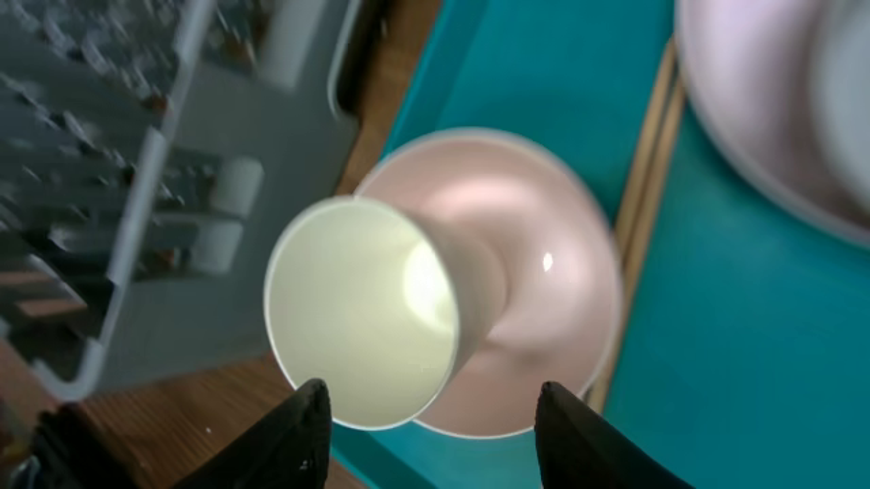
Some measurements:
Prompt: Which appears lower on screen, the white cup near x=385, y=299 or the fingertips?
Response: the fingertips

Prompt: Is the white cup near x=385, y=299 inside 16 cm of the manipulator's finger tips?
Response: yes

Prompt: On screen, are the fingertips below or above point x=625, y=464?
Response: above

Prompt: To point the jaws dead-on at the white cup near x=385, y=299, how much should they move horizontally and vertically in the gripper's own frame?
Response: 2.0 cm left and 3.0 cm down

